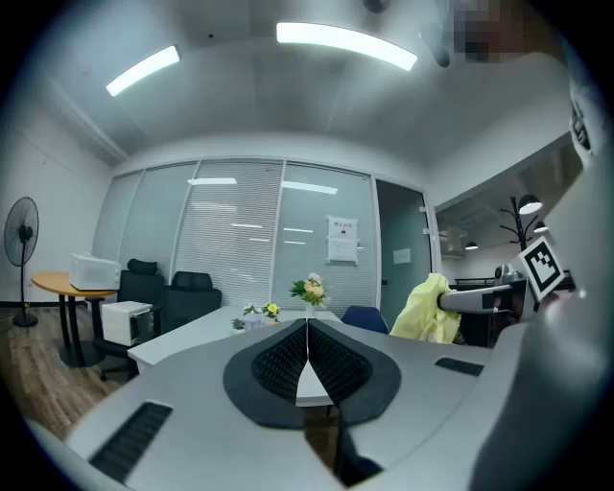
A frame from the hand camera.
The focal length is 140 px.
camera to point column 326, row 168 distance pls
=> I'd estimate 5.5 feet.
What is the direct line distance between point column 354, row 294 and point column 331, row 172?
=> Just about 4.8 feet.
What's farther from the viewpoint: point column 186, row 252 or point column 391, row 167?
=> That would be point column 391, row 167.
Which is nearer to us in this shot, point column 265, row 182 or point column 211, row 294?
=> point column 211, row 294
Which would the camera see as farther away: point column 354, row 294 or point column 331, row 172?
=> Point column 331, row 172, it's more distant.
